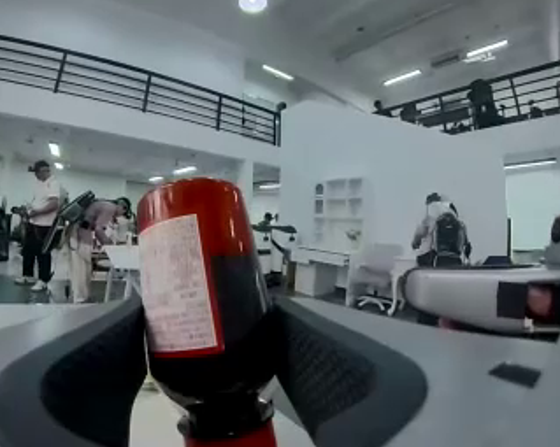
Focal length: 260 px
(1) How far back from the lens is the point at x=309, y=153? In m, please. No need to be exact.
Solution: Estimated at 5.1 metres.
(2) depth from camera for the point at x=67, y=232
In m, please. No need to be exact.
Solution: Close to 2.1 metres.
(3) Need the closer of the point at x=27, y=44 and the point at x=371, y=34 to the camera.
Solution: It's the point at x=27, y=44.
(4) How far is the point at x=411, y=114 from the point at x=423, y=76? In m, please. No need to be exact.
Solution: Roughly 3.4 metres.
(5) Which one is more distant from the lens: the point at x=411, y=114 or the point at x=351, y=284?
Solution: The point at x=411, y=114 is the farther one.
